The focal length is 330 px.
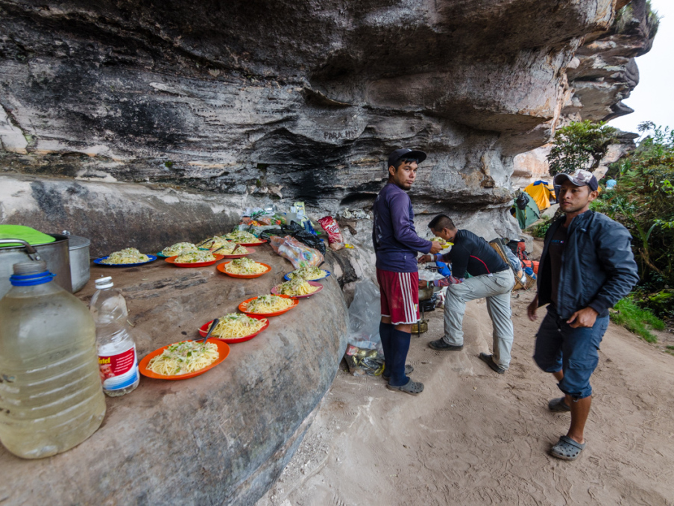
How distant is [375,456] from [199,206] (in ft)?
12.7

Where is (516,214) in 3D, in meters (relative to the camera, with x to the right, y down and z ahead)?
(5.23, -1.12, 9.50)

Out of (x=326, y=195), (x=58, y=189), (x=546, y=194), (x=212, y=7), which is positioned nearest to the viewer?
(x=58, y=189)

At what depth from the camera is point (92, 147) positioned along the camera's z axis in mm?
3973

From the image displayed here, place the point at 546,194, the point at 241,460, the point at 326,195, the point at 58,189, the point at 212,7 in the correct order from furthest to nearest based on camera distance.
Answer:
1. the point at 546,194
2. the point at 326,195
3. the point at 212,7
4. the point at 58,189
5. the point at 241,460

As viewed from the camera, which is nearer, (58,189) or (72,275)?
(72,275)

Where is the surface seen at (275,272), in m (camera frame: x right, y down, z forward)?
(-0.70, 0.23, 3.74)

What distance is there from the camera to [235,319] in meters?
2.35

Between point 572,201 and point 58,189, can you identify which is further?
point 58,189

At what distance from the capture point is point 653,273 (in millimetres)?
8451

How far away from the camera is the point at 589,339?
2578 millimetres

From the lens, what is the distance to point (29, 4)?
3309 mm

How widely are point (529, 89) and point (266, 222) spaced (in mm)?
5564

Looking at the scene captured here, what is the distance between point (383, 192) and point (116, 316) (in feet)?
8.21

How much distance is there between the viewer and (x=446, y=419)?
356 centimetres

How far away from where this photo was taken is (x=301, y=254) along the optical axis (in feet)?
13.6

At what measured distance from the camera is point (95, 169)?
4.04 m

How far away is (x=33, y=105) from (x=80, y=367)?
3.81 metres

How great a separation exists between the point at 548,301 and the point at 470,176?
18.4 ft

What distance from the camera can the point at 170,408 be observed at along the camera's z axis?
1546 millimetres

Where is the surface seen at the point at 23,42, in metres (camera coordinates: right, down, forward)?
(-3.23, -2.16, 3.41)

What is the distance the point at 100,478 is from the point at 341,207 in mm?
6442

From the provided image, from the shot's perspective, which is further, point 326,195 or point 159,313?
point 326,195
